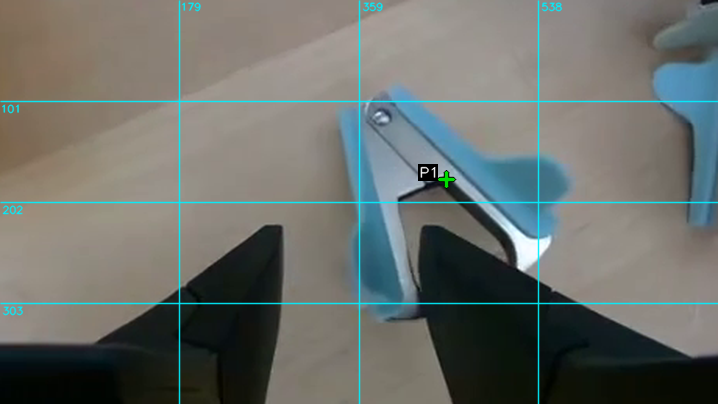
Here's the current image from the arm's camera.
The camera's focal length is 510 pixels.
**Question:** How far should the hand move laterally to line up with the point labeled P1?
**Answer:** Best guess: 2.5 cm right.

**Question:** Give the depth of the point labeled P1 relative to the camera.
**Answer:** 12.3 cm from the camera.

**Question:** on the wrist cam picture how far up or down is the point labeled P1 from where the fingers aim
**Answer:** Shift 0.9 cm up to line up.

